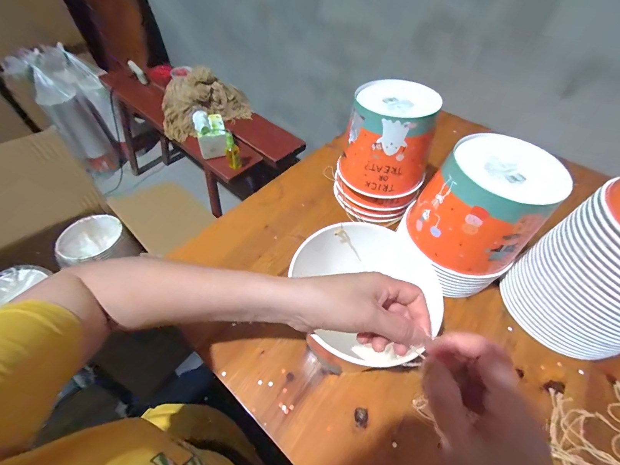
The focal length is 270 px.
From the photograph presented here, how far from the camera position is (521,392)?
349 millimetres

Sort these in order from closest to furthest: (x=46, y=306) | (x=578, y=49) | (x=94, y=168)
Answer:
(x=46, y=306), (x=578, y=49), (x=94, y=168)

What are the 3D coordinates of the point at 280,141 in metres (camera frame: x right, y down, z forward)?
(-0.129, -0.399, 1.181)

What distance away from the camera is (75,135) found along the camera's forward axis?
1.247 metres

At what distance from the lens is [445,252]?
377 mm

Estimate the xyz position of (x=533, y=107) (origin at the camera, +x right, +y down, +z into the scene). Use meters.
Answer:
(0.524, -0.294, 0.630)

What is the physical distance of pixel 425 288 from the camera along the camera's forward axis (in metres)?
0.391

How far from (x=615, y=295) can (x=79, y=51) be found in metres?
1.961

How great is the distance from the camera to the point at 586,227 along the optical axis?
343 mm

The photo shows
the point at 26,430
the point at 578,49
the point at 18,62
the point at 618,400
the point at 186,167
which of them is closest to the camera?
the point at 26,430

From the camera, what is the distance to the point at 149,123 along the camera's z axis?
1488mm

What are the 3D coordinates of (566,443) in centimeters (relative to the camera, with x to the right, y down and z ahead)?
(30.0, 24.7, 31.4)

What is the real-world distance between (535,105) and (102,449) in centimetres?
92.5

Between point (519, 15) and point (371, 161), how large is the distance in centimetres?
52.1

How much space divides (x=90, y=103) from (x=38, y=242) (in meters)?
0.790

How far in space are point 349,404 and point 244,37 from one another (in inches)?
49.72

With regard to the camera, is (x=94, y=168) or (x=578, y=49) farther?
(x=94, y=168)

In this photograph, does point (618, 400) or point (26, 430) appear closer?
point (26, 430)

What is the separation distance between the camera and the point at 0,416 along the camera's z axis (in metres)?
0.164

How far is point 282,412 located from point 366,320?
8.07 inches

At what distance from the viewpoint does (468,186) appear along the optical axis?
31.0 centimetres

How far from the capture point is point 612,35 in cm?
50.0

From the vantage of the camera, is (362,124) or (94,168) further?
(94,168)
